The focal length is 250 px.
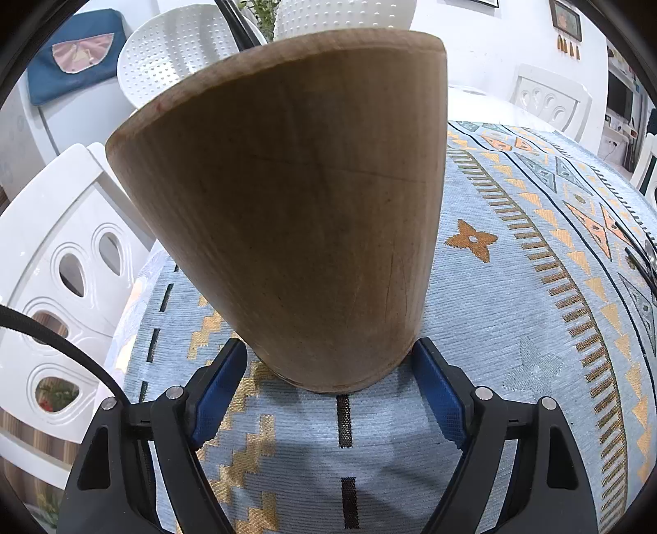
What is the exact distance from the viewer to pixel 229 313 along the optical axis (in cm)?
7.1

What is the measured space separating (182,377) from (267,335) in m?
0.095

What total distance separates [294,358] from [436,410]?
2.23 inches

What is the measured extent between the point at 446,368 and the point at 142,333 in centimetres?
19.4

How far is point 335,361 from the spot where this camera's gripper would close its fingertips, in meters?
0.049

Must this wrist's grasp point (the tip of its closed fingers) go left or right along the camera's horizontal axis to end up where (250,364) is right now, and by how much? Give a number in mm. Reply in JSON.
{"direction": "left", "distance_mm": 40}

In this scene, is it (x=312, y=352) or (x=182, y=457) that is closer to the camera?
(x=182, y=457)

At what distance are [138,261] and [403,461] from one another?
1.138 feet

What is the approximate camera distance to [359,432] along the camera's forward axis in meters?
0.096

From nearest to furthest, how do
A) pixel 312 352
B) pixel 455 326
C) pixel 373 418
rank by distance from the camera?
pixel 312 352 → pixel 373 418 → pixel 455 326

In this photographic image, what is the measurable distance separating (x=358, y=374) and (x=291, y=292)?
54 mm

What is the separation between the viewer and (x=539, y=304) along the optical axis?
0.116 m

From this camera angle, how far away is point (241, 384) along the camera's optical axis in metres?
0.121

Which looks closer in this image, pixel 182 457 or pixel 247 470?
pixel 182 457

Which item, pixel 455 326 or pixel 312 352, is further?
pixel 455 326

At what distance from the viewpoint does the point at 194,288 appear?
17.1 cm

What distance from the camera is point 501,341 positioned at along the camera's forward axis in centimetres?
11.0

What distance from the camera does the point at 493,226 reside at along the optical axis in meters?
0.166

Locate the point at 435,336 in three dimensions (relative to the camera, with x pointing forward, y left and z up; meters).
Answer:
(0.122, -0.057, -0.030)

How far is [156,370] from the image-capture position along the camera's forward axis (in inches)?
5.14

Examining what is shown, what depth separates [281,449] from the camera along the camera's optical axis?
9.6 cm

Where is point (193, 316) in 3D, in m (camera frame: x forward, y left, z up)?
(0.154, 0.090, -0.026)

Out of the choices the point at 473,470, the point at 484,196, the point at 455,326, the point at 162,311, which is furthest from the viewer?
the point at 484,196

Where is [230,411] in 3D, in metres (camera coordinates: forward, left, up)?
(0.111, 0.049, -0.068)

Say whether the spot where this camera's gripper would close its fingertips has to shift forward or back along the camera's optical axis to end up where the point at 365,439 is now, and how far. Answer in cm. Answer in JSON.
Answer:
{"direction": "back", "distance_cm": 3.7}

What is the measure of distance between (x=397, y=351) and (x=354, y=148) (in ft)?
0.261

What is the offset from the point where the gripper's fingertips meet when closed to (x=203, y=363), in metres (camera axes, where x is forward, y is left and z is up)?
(0.000, 0.071, -0.015)
